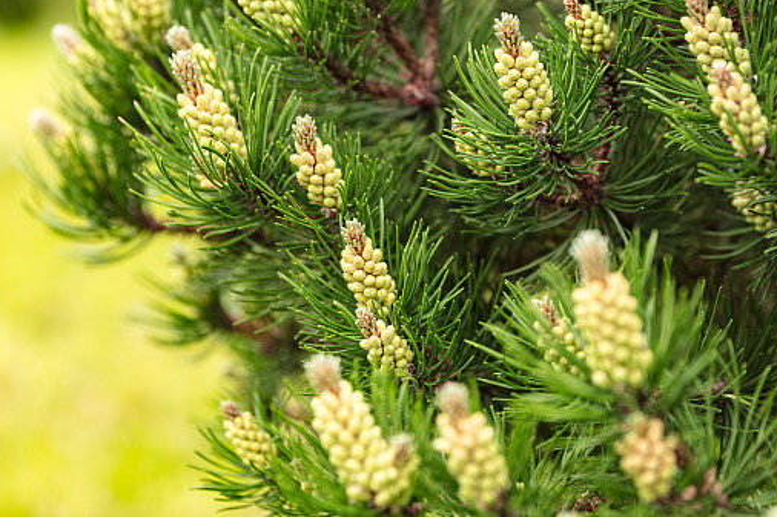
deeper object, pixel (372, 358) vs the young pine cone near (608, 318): pixel (372, 358)
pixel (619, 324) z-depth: 32.5 cm
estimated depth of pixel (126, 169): 50.1 cm
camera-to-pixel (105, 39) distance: 48.5 cm
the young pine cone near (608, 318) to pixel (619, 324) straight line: 0.4 cm
